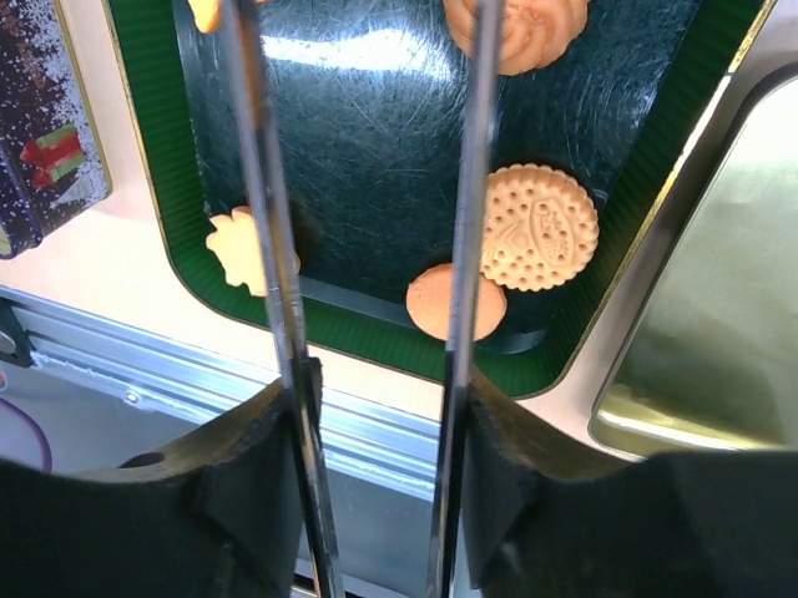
Would telling the robot to swing its gripper rightward in the camera frame send it away from it or toward it, with respect to the cookies?
Answer: toward it
Counting pixel columns from the left edge, does the cookies come before the middle column?
Answer: no
